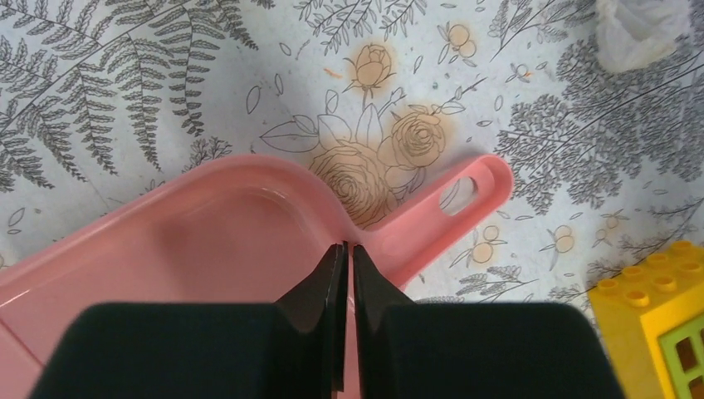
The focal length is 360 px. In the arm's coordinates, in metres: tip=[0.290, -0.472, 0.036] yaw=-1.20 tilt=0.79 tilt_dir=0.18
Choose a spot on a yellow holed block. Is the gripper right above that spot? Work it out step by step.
Yellow holed block: pixel (646, 301)
Going straight down, the gripper lands at: (340, 238)
Error right in the image ≈ 0.142 m
Error up in the image ≈ -0.029 m
Image right, in the arm's axes = (cos(yaw), sin(yaw)) = (cos(-1.20), sin(-1.20)) = (0.362, -0.932)
Image up, in the arm's axes = (-sin(yaw), cos(yaw)) = (0.932, 0.362)
Move = error right · image right + error up · image up = 0.142 · (0.362, -0.932) + (-0.029) · (0.932, 0.362) = (0.024, -0.143) m
Goal = tip + move = (0.290, -0.472) + (0.024, -0.143) = (0.314, -0.615) m
Length of the move = √(0.024² + (-0.143)²) = 0.145 m
Lined up (within 0.02 m)? 0.145 ≥ 0.02, so no
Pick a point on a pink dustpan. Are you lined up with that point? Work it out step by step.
Pink dustpan: pixel (197, 244)
Going straight down, the gripper lands at: (340, 238)
Error right in the image ≈ -0.063 m
Error up in the image ≈ 0.000 m
Image right, in the arm's axes = (cos(yaw), sin(yaw)) = (cos(-1.20), sin(-1.20)) = (0.362, -0.932)
Image up, in the arm's axes = (-sin(yaw), cos(yaw)) = (0.932, 0.362)
Move = error right · image right + error up · image up = -0.063 · (0.362, -0.932) + 0.000 · (0.932, 0.362) = (-0.023, 0.059) m
Goal = tip + move = (0.290, -0.472) + (-0.023, 0.059) = (0.267, -0.413) m
Length of the move = √((-0.023)² + 0.059²) = 0.063 m
Lined up (within 0.02 m)? 0.063 ≥ 0.02, so no
